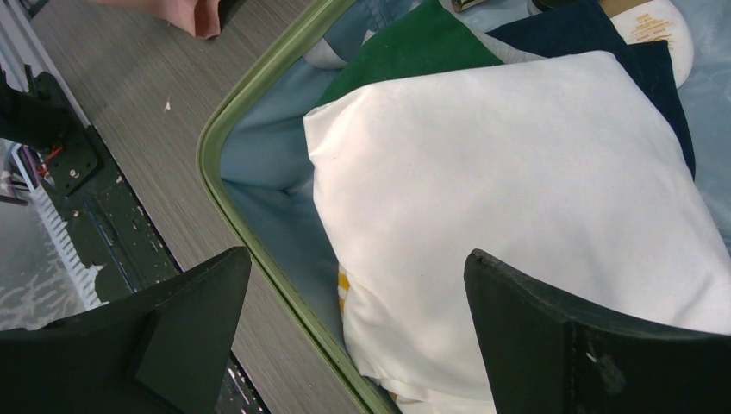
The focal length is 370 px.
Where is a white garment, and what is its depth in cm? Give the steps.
Location: (511, 159)
Endpoints: (343, 267), (696, 190)
Apparent span = √((696 - 343)² + (267 - 190)²) = 361 px
Real span ≈ 22.0 cm
Depth = focal length · real span / apparent span = 370 · 22.0 / 361 = 22.5 cm
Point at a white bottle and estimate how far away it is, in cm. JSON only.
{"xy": [653, 21], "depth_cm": 30.5}
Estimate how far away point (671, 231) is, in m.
0.208
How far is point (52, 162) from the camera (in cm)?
49.7
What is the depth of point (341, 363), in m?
0.238
